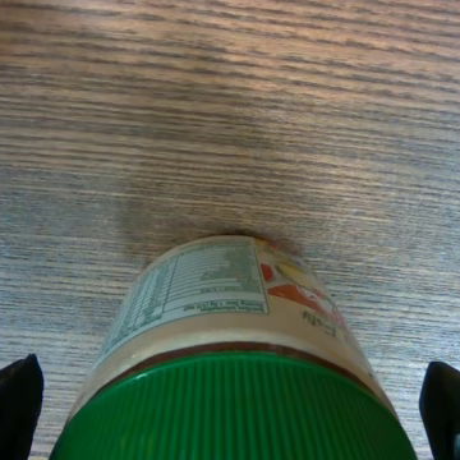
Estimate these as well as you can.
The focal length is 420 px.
**Question:** What is the depth value of the round green lid at (230, 404)?
**Answer:** 5.8 cm.

